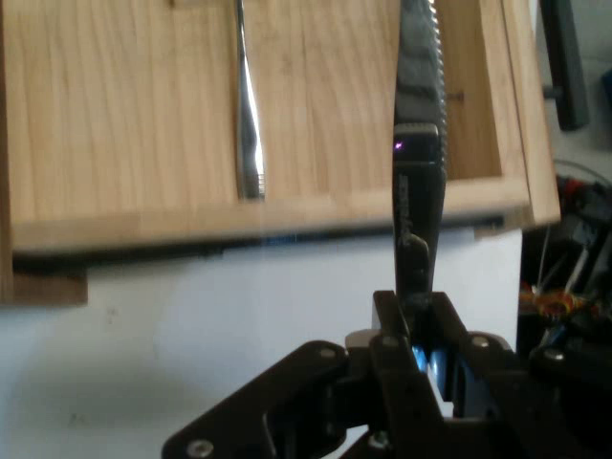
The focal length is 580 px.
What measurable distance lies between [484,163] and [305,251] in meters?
0.141

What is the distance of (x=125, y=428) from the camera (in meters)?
0.405

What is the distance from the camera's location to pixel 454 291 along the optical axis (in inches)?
17.16

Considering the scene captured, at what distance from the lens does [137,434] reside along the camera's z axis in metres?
0.405

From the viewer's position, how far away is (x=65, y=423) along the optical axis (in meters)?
0.403

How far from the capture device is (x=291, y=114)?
44.4 centimetres

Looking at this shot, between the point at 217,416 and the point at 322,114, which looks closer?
the point at 217,416

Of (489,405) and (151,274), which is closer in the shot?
(489,405)

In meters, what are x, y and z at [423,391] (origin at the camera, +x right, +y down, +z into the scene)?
(0.022, 0.031, 0.111)

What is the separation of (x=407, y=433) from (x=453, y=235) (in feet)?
1.177

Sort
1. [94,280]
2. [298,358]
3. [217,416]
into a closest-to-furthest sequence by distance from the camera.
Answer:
[217,416] < [298,358] < [94,280]

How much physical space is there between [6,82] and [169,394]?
10.17 inches

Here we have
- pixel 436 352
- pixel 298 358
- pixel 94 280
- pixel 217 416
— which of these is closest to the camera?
pixel 217 416

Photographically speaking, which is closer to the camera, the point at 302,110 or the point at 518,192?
the point at 518,192

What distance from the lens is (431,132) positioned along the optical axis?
156 millimetres

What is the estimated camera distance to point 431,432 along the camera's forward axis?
9.8cm

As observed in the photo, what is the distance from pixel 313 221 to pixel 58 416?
0.225m

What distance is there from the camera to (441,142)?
15.8cm

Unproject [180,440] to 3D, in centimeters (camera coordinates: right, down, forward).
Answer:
(-2.2, 3.7, 10.2)

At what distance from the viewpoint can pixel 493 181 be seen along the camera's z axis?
35.9 centimetres

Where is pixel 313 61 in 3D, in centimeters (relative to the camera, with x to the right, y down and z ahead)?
(0.5, -13.0, 45.1)

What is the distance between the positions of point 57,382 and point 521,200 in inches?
13.14

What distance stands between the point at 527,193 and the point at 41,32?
1.204ft
